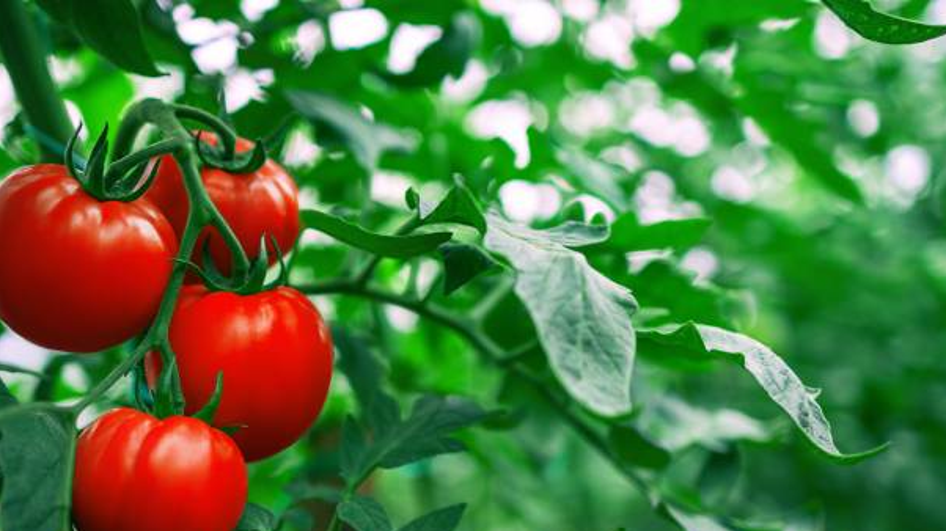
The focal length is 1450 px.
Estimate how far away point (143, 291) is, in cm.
54.5
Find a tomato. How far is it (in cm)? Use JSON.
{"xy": [71, 261], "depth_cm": 53.4}
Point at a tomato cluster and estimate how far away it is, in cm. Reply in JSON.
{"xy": [209, 335], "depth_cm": 54.6}
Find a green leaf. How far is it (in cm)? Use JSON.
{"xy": [30, 512], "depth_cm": 47.7}
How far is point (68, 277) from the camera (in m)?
0.536
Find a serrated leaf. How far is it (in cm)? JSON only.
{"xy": [762, 376], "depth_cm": 48.8}
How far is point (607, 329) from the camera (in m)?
0.466
